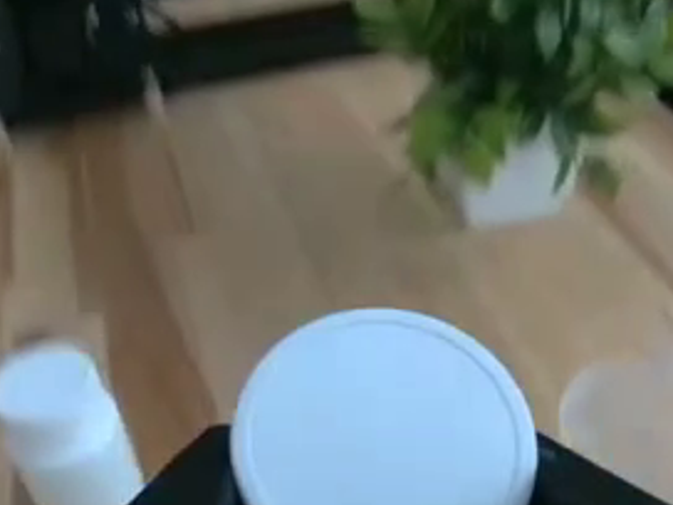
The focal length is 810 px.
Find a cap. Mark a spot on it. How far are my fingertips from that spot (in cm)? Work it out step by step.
Where the fingertips would meet: pixel (391, 460), depth ≈ 10.9 cm
Cap: pixel (382, 429), depth ≈ 8.4 cm
Forward = object depth - fingertip depth = 8.4 - 10.9 = -2.5 cm
Right of the fingertips ≈ -0.3 cm
Down from the fingertips ≈ -0.7 cm
Distance = √(forward² + right² + down²) = √((-2.5)² + (-0.3)² + (-0.7)²) = 2.6 cm
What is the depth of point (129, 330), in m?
0.39
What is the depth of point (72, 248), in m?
0.45
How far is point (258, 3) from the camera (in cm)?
66.5
